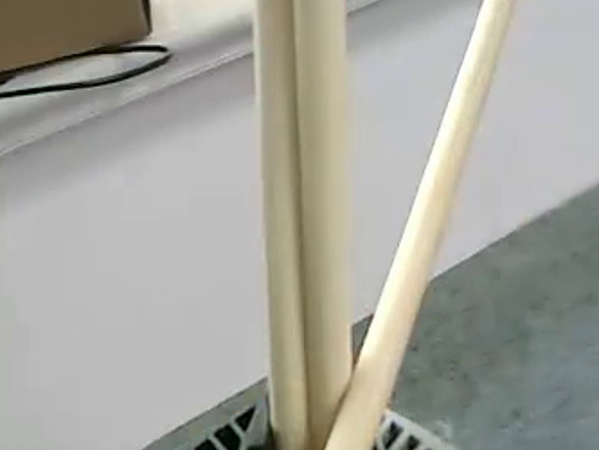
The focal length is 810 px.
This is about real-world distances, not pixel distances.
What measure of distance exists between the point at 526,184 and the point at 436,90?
13.5cm

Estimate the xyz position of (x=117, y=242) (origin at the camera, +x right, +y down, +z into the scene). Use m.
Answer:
(-0.102, 0.010, 0.463)

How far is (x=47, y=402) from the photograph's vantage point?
48.3 centimetres

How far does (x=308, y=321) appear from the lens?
0.395 ft

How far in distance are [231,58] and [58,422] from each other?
0.241 m

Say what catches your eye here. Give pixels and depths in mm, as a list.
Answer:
- chopsticks (306, 134): 112 mm

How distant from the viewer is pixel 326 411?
0.406ft

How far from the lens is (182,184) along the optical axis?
18.50 inches

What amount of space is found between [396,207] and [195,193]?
0.519 feet

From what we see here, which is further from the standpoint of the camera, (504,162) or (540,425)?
(504,162)

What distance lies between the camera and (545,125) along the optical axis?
0.615 m

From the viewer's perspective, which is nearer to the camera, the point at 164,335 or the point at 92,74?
the point at 92,74

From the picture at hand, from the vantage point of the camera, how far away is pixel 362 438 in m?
0.116

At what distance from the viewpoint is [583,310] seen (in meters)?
0.563

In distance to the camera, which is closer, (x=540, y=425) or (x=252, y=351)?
(x=540, y=425)

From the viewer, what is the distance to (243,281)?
524mm

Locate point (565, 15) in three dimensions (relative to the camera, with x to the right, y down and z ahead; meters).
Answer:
(0.186, -0.146, 0.577)

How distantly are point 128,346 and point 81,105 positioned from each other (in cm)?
16.6
